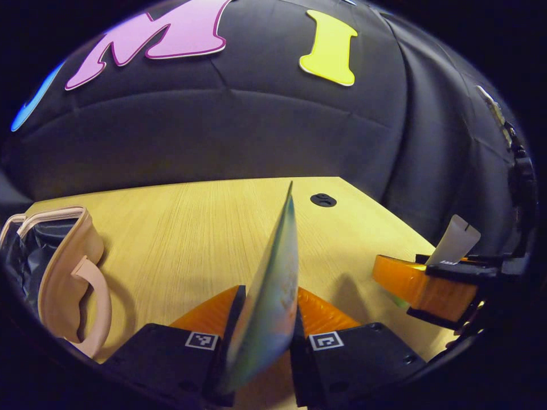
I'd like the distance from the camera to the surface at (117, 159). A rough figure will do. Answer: roughly 10 inches
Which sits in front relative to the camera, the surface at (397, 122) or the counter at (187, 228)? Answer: the counter at (187, 228)
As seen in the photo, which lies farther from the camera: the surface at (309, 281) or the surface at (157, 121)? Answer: the surface at (157, 121)
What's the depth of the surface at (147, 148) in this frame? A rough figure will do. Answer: roughly 11 inches
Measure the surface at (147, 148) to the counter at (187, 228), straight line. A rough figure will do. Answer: roughly 8 inches
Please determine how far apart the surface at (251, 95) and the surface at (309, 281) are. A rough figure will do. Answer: roughly 13 inches
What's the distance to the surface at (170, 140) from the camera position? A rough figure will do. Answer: roughly 11 inches
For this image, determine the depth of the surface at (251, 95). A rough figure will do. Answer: roughly 11 inches
